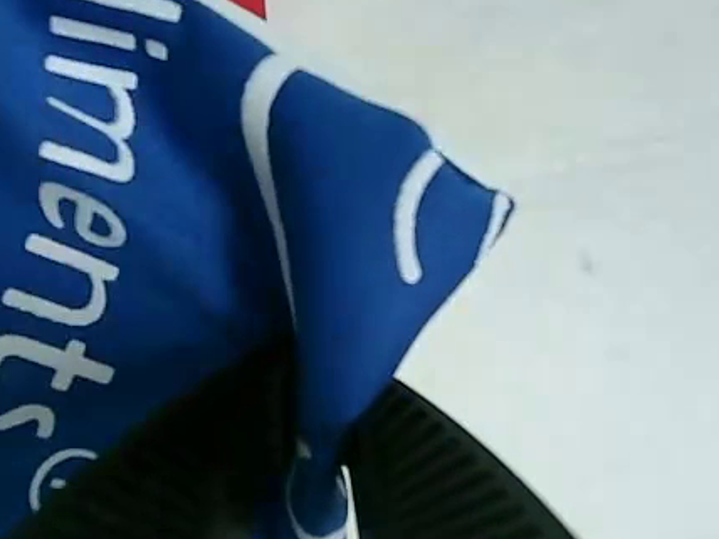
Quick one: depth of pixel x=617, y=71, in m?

0.199 m

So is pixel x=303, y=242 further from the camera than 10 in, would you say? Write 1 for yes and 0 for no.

0

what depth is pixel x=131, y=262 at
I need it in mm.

108 mm

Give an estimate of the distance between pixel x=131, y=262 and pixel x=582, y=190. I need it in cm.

13.1 cm

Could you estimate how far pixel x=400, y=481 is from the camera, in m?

0.099 m

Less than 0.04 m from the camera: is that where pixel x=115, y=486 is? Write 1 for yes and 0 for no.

0

